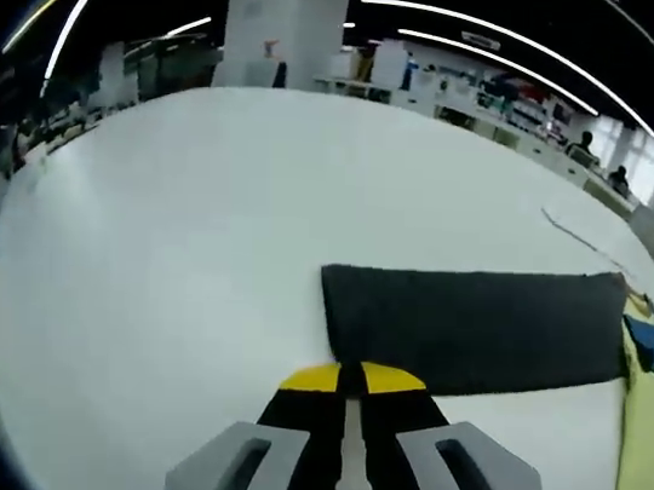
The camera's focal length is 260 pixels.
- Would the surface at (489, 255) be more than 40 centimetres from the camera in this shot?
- no
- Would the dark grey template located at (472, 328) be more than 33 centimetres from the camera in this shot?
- no
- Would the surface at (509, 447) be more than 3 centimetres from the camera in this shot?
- yes
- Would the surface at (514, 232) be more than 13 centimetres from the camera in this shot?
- yes
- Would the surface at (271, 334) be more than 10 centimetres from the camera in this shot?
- yes
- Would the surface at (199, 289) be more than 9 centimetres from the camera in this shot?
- yes
